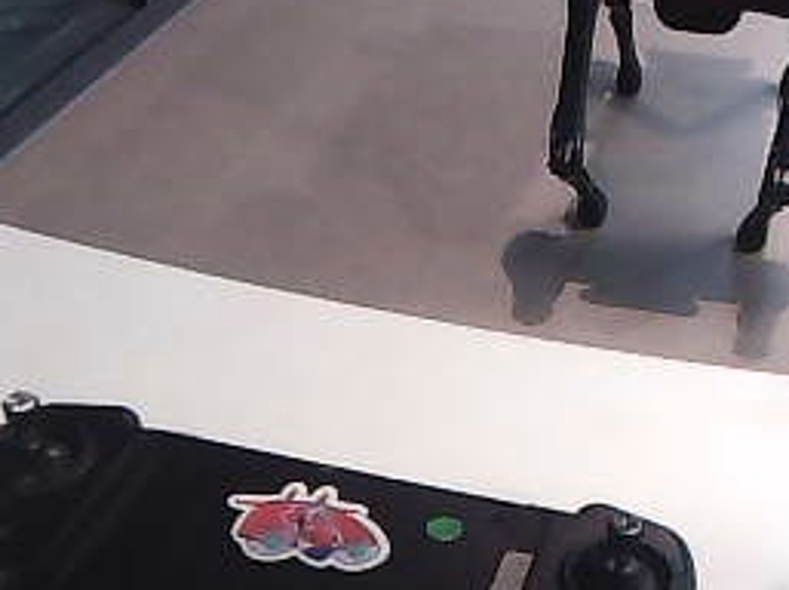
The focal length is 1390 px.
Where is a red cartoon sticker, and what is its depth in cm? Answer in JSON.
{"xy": [302, 523], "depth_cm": 39.4}
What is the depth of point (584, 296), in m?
1.765
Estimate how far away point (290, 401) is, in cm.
48.2
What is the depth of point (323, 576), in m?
0.378
